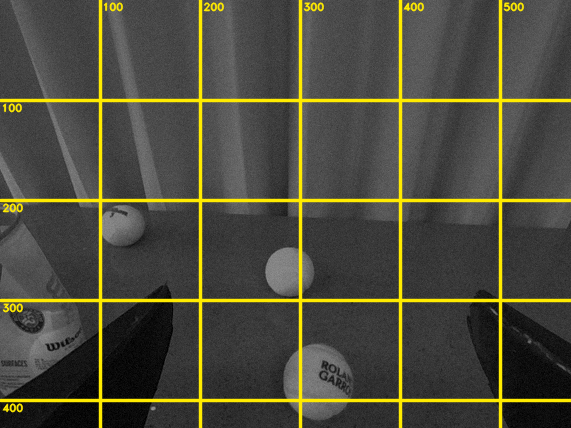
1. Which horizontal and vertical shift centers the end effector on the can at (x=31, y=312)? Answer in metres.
0.208m left, then 0.133m down
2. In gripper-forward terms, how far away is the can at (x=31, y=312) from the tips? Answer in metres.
~0.126m
